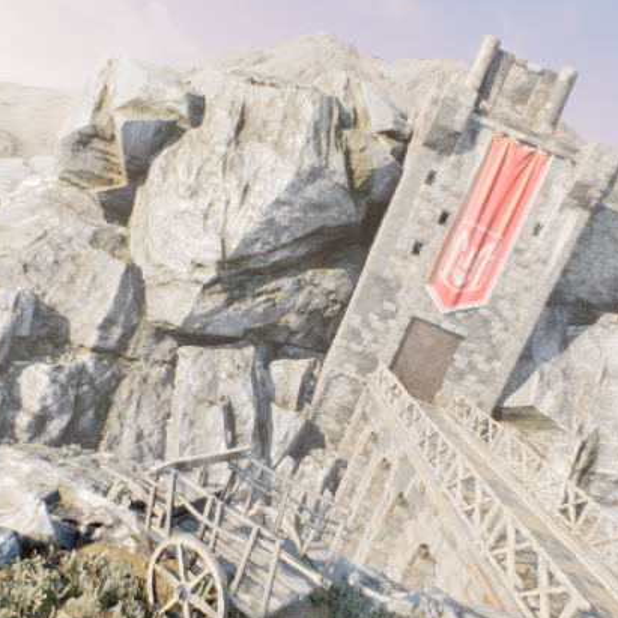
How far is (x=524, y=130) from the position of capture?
24.9 metres

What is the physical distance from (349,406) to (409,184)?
38.7 feet

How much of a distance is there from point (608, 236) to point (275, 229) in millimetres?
18705

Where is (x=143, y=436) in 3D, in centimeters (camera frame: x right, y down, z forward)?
(-812, 628, 2258)

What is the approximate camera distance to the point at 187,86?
29.5 meters

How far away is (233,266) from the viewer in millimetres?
24630

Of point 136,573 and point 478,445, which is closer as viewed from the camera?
point 136,573

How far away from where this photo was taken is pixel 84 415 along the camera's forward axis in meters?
21.6

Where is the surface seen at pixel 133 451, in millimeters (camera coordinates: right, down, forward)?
(-8459, 6874, 22031)

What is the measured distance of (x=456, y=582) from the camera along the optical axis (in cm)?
1093

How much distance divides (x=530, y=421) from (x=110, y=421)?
2166cm

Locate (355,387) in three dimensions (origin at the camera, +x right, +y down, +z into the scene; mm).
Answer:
(2441, 4278, 25857)

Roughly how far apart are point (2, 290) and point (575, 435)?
29.0 m

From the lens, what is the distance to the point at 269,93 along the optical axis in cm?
2700

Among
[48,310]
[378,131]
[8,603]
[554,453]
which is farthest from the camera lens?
[378,131]

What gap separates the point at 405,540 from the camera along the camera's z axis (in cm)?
1426

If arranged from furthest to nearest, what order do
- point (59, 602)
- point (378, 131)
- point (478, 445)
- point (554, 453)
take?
point (378, 131)
point (554, 453)
point (478, 445)
point (59, 602)

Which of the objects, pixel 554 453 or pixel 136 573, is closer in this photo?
pixel 136 573

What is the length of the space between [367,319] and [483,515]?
1373cm

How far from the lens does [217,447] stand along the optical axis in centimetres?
2287

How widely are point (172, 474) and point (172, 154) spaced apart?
24903 millimetres

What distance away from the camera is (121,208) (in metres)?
28.1

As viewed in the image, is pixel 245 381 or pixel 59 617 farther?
pixel 245 381
